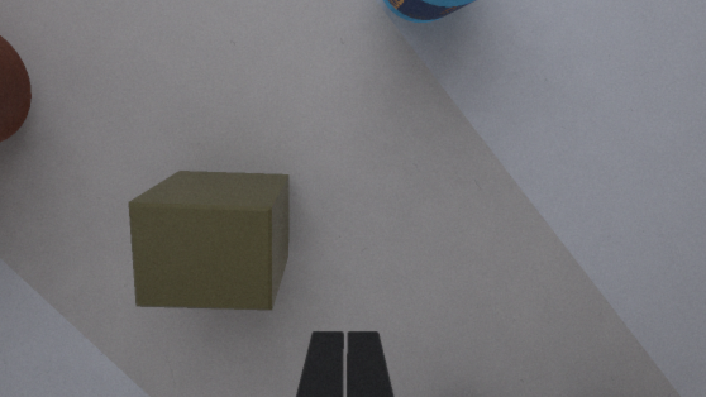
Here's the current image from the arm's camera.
(1) Is the block near (210, 240) in front of pixel (5, 310), as seen from the camera?
Solution: Yes.
(2) Need depth of pixel (435, 338) from the camera.
Solution: Somewhere near 28.5 centimeters.
(3) When you look at this picture and think about how far things are from the camera, which would you say is nearer, pixel (383, 85) or pixel (9, 363)?
Solution: Closer: pixel (383, 85)
(4) Distance, the block near (210, 240) to pixel (9, 363)?
Solution: Around 18.1 centimeters, point to point.
